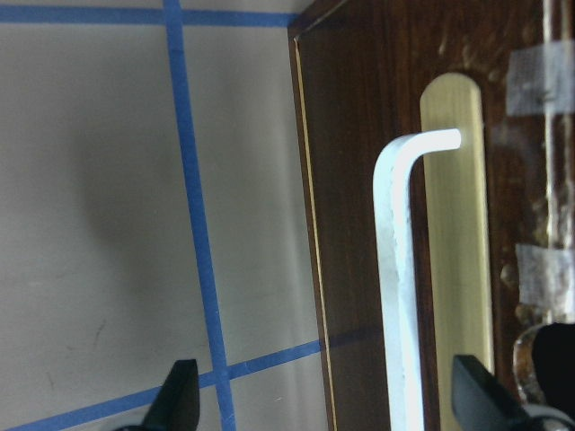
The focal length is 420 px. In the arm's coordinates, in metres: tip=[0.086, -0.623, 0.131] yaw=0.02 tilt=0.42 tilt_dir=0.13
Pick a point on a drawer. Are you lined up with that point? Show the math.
Drawer: pixel (358, 269)
Spot straight below the gripper: (227, 290)
Offset right in the image ≈ 0.062 m
Offset up in the image ≈ 0.019 m
Image right, in the arm's axes = (cos(yaw), sin(yaw)) = (cos(0.02), sin(0.02)) = (1.000, 0.020)
Image up, in the arm's axes = (-sin(yaw), cos(yaw)) = (-0.020, 1.000)
Move = offset right × image right + offset up × image up = 0.062 × (1.000, 0.020) + 0.019 × (-0.020, 1.000) = (0.062, 0.020) m
Goal = tip + move = (0.086, -0.623) + (0.062, 0.020) = (0.148, -0.603) m
Length of the move = √(0.062² + 0.020²) = 0.065 m
Lined up (within 0.02 m)? 0.065 ≥ 0.02, so no
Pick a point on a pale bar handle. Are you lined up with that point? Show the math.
Pale bar handle: pixel (394, 269)
Spot straight below the gripper: (227, 290)
Offset right in the image ≈ 0.021 m
Offset up in the image ≈ 0.039 m
Image right, in the arm's axes = (cos(yaw), sin(yaw)) = (cos(0.02), sin(0.02)) = (1.000, 0.020)
Image up, in the arm's axes = (-sin(yaw), cos(yaw)) = (-0.020, 1.000)
Move = offset right × image right + offset up × image up = 0.021 × (1.000, 0.020) + 0.039 × (-0.020, 1.000) = (0.020, 0.039) m
Goal = tip + move = (0.086, -0.623) + (0.020, 0.039) = (0.106, -0.584) m
Length of the move = √(0.020² + 0.039²) = 0.044 m
Lined up (within 0.02 m)? 0.044 ≥ 0.02, so no
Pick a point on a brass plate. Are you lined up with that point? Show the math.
Brass plate: pixel (458, 269)
Spot straight below the gripper: (227, 290)
Offset right in the image ≈ 0.050 m
Offset up in the image ≈ 0.035 m
Image right, in the arm's axes = (cos(yaw), sin(yaw)) = (cos(0.02), sin(0.02)) = (1.000, 0.020)
Image up, in the arm's axes = (-sin(yaw), cos(yaw)) = (-0.020, 1.000)
Move = offset right × image right + offset up × image up = 0.050 × (1.000, 0.020) + 0.035 × (-0.020, 1.000) = (0.049, 0.036) m
Goal = tip + move = (0.086, -0.623) + (0.049, 0.036) = (0.135, -0.587) m
Length of the move = √(0.049² + 0.036²) = 0.061 m
Lined up (within 0.02 m)? 0.061 ≥ 0.02, so no
